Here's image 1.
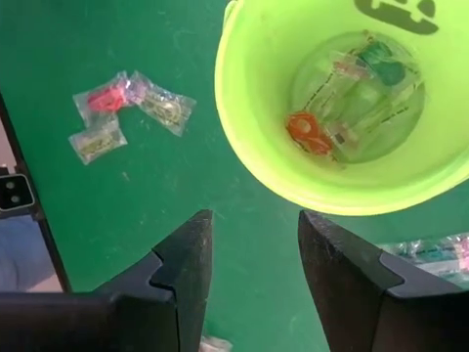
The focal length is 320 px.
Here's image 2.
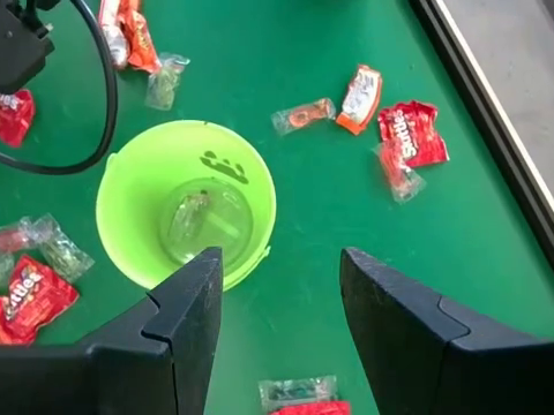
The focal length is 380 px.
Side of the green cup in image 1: right.
